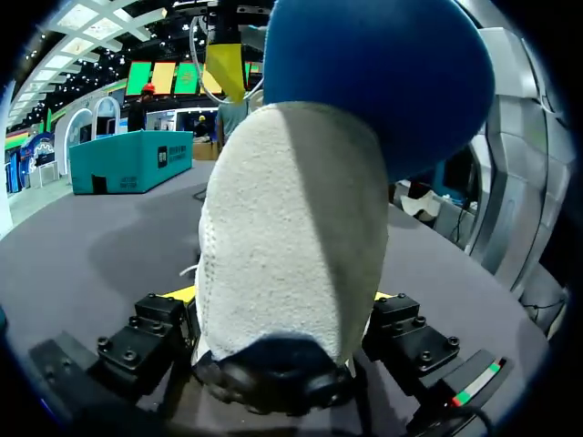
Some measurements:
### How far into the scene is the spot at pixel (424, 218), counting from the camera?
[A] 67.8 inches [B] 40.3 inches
[A] 67.8 inches

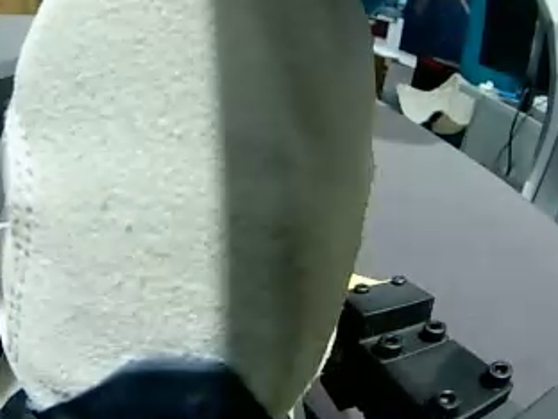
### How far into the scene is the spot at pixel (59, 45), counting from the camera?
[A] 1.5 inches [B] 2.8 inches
[A] 1.5 inches

